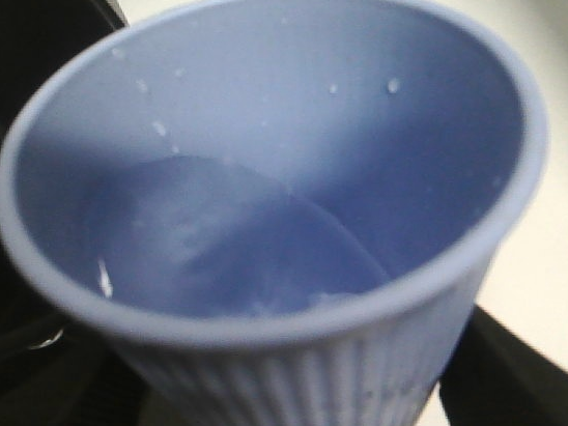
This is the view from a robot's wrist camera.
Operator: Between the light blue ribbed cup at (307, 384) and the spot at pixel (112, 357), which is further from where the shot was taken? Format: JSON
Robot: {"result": "spot at pixel (112, 357)"}
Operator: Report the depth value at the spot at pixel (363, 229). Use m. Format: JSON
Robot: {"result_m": 0.128}
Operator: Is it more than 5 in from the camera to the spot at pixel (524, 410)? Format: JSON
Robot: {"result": false}
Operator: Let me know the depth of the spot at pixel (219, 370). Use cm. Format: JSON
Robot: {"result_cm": 6.2}
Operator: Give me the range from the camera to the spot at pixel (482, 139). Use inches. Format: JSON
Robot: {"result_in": 3.2}
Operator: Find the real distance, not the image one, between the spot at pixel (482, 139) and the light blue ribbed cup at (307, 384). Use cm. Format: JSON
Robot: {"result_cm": 4.8}
